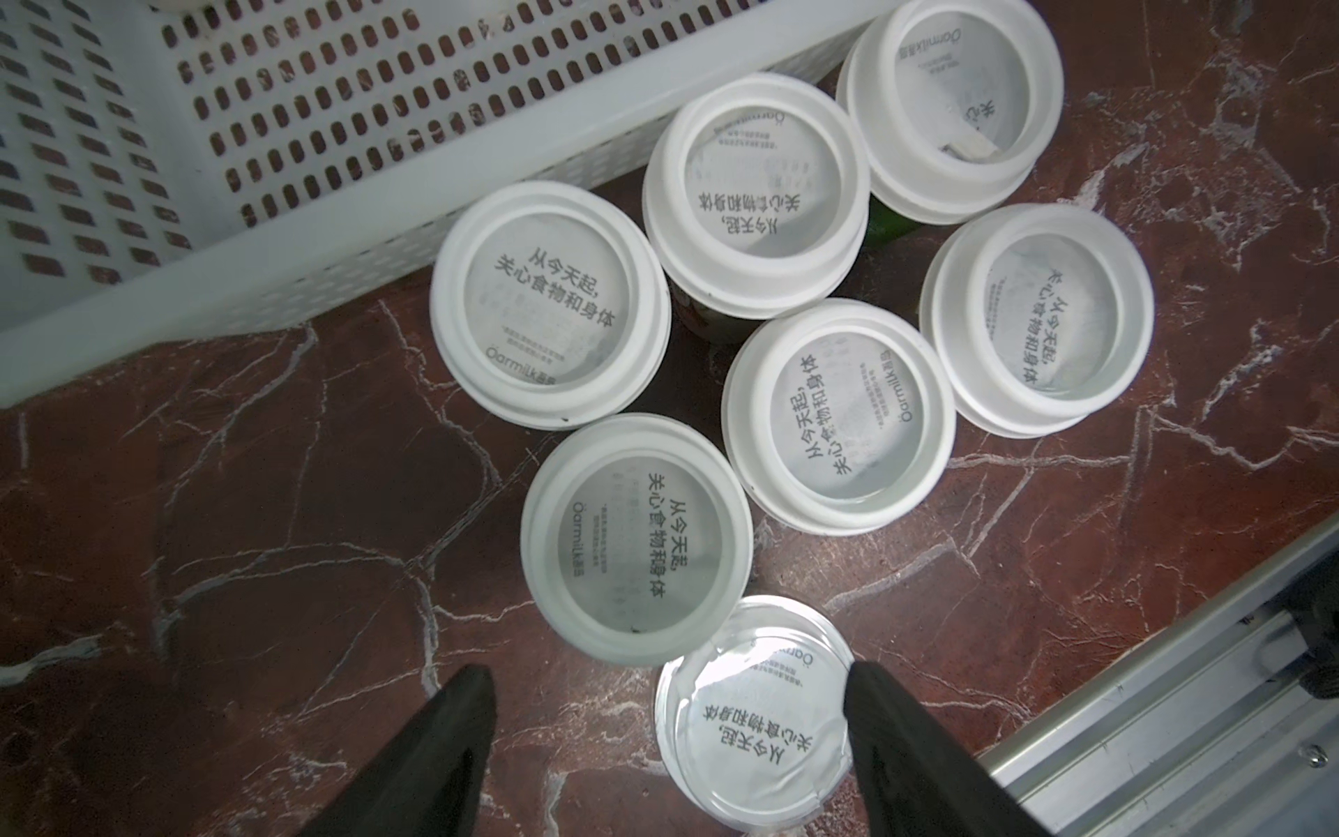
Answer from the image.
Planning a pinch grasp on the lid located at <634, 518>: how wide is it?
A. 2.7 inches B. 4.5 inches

A

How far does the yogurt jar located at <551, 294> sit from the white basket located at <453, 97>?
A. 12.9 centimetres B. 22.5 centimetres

A

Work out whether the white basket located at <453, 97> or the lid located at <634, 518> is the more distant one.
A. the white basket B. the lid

A

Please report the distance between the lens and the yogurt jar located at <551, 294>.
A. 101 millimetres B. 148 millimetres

B

